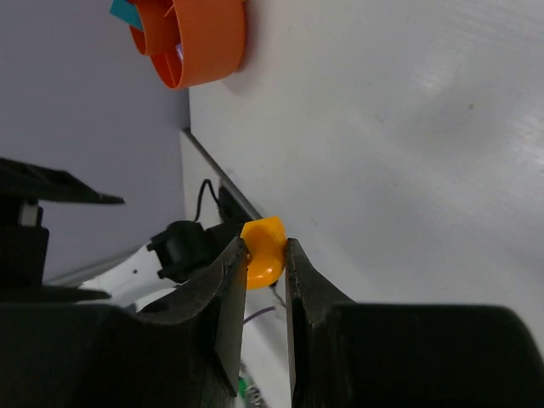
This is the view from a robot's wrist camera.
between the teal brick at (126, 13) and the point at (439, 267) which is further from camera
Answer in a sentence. The teal brick at (126, 13) is further away.
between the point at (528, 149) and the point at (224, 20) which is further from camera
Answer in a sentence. The point at (224, 20) is further away.
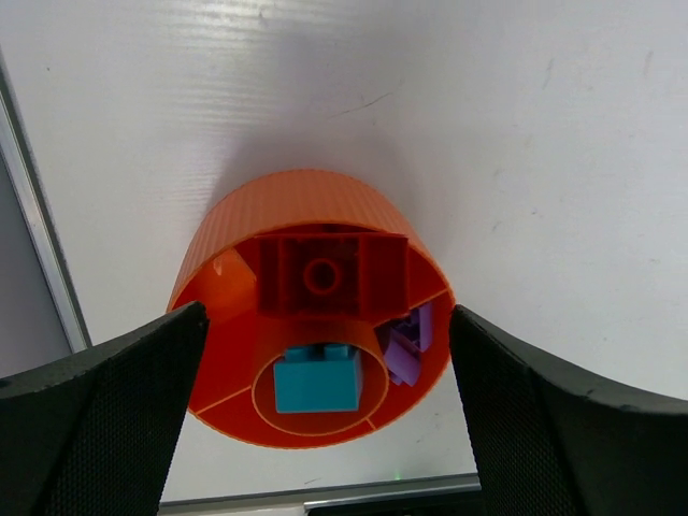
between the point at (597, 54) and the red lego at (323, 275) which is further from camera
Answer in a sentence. The point at (597, 54) is further away.
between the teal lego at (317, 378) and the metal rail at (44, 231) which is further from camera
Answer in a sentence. The metal rail is further away.
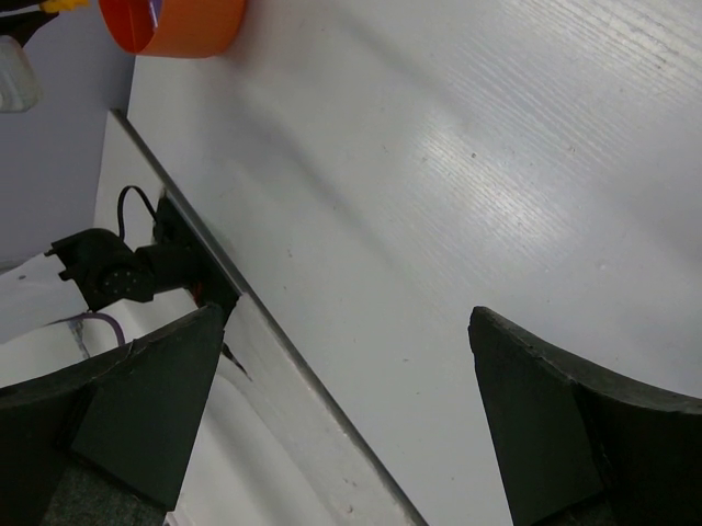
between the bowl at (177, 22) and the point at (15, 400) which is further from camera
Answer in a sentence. The bowl at (177, 22) is further away.
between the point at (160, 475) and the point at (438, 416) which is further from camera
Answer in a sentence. The point at (438, 416) is further away.
